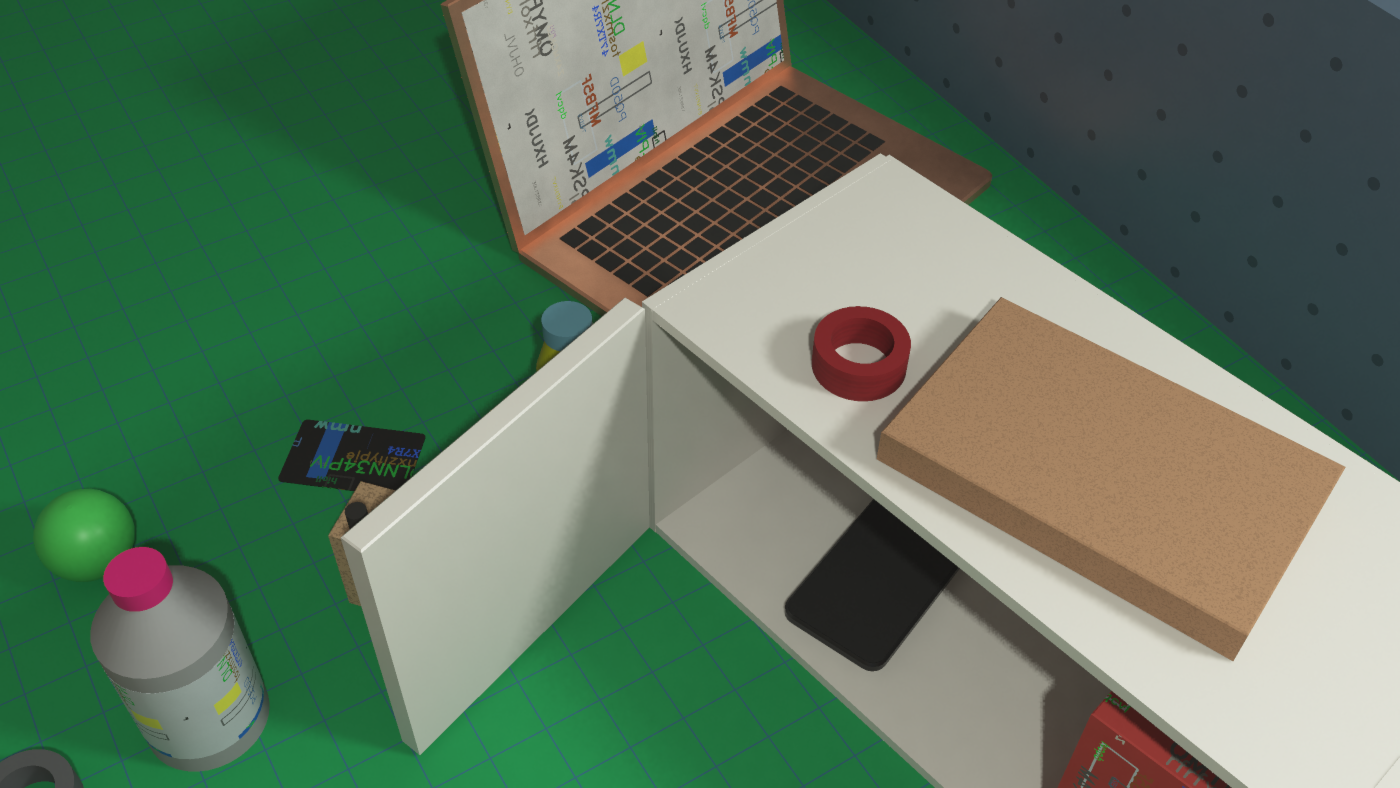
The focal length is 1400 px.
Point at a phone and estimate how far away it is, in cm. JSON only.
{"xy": [870, 589], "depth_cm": 84.9}
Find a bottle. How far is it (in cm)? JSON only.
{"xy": [178, 661], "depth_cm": 70.7}
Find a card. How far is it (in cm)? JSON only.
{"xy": [351, 456], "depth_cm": 93.1}
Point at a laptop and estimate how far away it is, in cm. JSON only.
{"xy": [658, 133], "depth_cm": 111.7}
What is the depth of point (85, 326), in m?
1.008
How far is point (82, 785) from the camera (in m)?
0.772
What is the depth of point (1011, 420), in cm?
66.7
